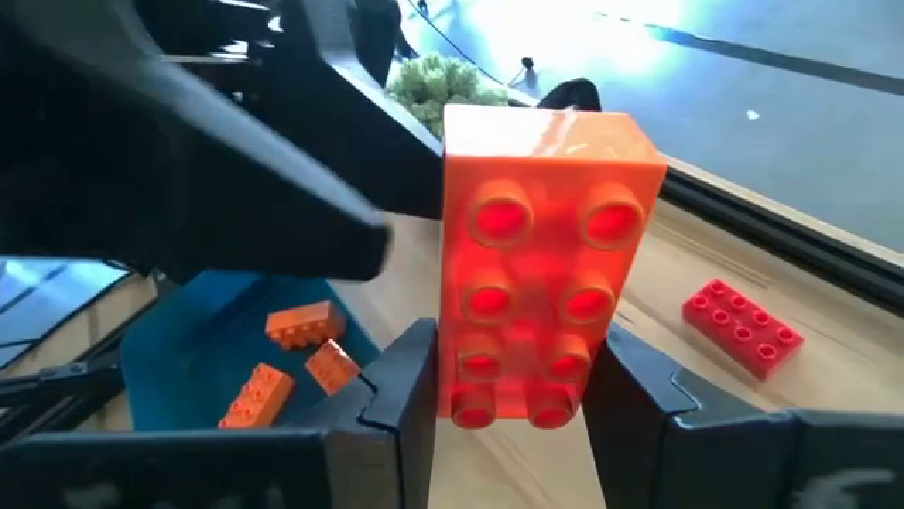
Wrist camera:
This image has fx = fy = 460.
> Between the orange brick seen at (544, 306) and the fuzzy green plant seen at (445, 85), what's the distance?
33.6 centimetres
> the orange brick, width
3.2 centimetres
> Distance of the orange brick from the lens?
8.2 centimetres
